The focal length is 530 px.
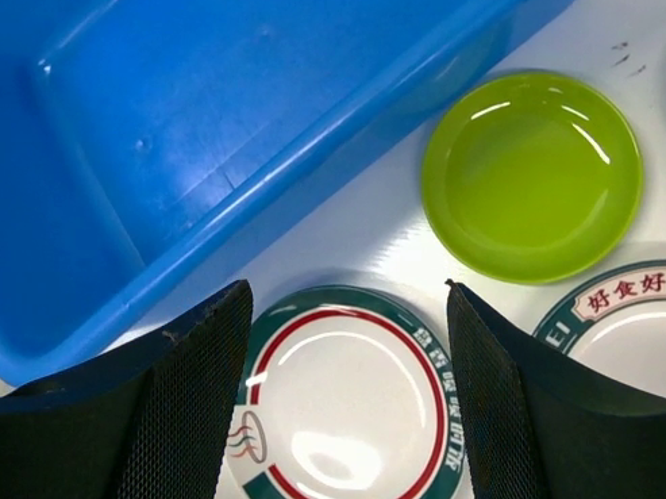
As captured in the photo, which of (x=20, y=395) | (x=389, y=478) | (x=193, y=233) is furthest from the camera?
(x=389, y=478)

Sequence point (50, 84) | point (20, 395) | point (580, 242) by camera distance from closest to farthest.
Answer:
point (20, 395), point (580, 242), point (50, 84)

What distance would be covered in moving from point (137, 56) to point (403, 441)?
0.421 metres

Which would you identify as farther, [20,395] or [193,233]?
[193,233]

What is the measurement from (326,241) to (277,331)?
0.271 ft

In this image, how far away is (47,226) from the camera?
1.476 feet

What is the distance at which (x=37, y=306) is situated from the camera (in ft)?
1.294

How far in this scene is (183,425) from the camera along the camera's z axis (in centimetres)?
9.9

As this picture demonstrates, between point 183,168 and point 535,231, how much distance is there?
307 mm

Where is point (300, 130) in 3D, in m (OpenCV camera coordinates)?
(-0.027, -0.099, 0.441)

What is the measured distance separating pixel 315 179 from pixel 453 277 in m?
0.127

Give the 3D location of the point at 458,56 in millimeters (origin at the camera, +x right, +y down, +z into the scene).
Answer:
(68, -105, 278)

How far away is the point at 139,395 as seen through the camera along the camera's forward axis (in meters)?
0.082

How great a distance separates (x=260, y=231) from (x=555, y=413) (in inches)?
13.25

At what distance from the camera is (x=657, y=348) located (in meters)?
0.338

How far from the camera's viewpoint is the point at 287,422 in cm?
43.4

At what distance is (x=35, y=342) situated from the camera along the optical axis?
1.217ft

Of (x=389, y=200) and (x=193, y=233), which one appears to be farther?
(x=389, y=200)

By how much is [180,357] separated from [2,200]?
409mm

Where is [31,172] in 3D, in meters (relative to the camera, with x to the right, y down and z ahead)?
(-0.262, -0.068, 0.474)

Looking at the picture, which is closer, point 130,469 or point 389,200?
point 130,469

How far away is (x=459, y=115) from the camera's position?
38.7 cm

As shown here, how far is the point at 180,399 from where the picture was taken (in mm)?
98
